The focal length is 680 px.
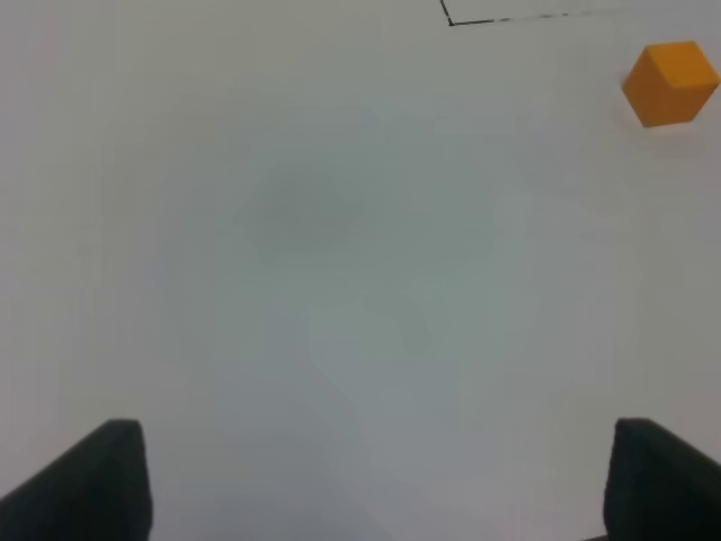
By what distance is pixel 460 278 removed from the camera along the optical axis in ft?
1.334

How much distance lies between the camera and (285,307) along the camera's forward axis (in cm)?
38.7

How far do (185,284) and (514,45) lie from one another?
0.995 ft

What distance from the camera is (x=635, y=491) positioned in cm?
11.3

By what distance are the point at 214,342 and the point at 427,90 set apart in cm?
23.6

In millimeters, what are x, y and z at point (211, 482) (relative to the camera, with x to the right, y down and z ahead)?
(-75, 101, 334)

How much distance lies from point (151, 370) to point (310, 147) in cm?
17.7

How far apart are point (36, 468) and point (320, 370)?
0.145 metres

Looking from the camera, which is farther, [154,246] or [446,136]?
[446,136]

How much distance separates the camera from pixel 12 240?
39.4 centimetres

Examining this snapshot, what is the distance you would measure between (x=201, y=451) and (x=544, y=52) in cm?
37.4

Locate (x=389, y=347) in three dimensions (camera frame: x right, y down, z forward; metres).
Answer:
(0.013, 0.041, 0.380)

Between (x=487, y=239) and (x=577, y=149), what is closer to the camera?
(x=487, y=239)

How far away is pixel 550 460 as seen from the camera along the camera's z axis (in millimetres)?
355

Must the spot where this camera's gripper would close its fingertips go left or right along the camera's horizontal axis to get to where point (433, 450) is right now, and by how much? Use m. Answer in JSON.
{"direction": "right", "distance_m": 0.031}

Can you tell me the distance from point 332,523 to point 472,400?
0.097m

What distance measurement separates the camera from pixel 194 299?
0.385 m

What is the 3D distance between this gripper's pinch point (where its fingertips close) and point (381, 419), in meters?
0.239

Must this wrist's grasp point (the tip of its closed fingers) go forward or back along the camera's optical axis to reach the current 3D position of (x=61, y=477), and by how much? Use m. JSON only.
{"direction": "back", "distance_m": 0.027}

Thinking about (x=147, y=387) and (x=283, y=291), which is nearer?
(x=147, y=387)

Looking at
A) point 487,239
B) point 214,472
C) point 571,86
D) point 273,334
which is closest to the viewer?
point 214,472

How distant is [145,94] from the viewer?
0.458 meters

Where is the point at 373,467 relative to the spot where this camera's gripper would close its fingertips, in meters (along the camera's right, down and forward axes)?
(0.000, 0.067, 0.221)

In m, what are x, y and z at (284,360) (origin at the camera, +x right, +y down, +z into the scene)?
(-0.045, 0.046, 0.370)

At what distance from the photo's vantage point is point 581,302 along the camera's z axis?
1.331ft

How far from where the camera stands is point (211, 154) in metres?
0.438

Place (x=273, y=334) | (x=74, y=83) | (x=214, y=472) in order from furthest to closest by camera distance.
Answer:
1. (x=74, y=83)
2. (x=273, y=334)
3. (x=214, y=472)
